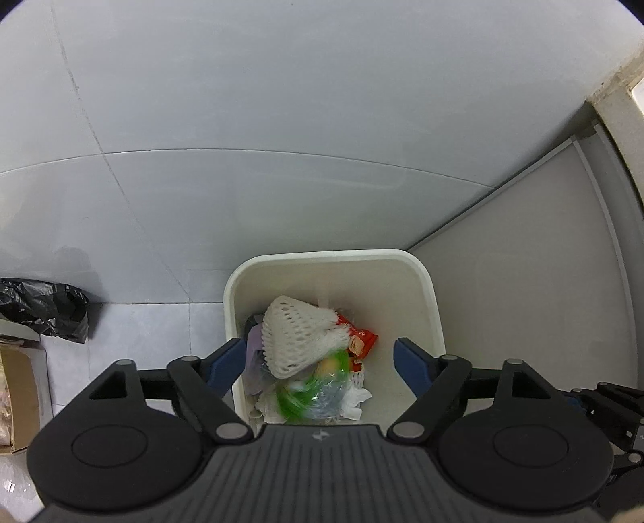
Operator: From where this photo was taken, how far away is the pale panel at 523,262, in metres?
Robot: 0.208 metres
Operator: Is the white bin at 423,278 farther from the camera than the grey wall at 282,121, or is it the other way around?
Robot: the white bin
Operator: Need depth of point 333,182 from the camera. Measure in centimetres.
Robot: 21.9 centimetres
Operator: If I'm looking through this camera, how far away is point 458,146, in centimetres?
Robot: 18.3 centimetres
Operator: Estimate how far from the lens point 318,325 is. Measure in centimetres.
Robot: 30.7 centimetres
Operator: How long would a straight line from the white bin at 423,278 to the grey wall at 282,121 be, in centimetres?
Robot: 18.6 centimetres
